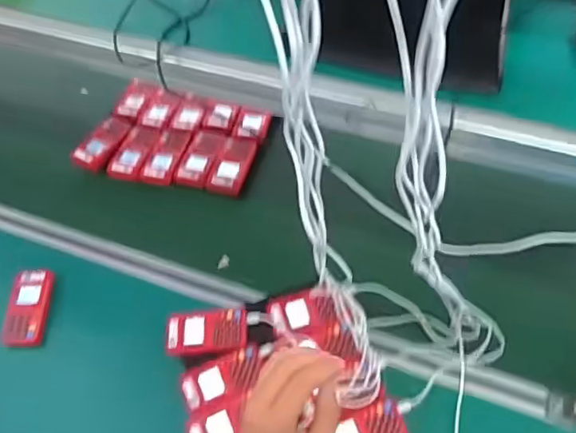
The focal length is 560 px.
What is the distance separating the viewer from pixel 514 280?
2.591 ft

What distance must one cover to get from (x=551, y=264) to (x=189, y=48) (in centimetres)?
55.9

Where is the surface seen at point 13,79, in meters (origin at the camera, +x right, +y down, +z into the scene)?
(-0.990, -0.494, 2.008)

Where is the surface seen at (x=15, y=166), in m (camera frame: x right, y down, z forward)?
(-1.064, -0.195, 2.170)

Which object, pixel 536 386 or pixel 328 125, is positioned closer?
pixel 328 125

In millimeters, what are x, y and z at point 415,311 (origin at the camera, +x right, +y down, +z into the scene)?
(194, 145, 848)

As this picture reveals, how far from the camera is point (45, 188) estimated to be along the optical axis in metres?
2.320

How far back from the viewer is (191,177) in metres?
1.031

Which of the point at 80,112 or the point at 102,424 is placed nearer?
the point at 102,424

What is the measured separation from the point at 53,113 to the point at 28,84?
16.2cm

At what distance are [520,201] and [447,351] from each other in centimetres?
29.9

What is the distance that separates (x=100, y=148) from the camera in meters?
1.082

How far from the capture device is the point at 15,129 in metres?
2.102

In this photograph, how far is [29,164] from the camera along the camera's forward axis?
2.224m

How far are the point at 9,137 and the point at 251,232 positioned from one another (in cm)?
145.8

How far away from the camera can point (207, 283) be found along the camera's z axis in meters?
1.165

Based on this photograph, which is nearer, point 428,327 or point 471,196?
point 471,196

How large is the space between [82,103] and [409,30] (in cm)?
220.1

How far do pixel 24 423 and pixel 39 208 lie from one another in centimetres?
151.5

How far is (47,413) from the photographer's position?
1.013m

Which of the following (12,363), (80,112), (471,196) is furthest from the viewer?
(80,112)

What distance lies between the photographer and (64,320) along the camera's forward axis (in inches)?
39.75

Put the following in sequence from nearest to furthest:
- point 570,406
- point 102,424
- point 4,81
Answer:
1. point 570,406
2. point 102,424
3. point 4,81
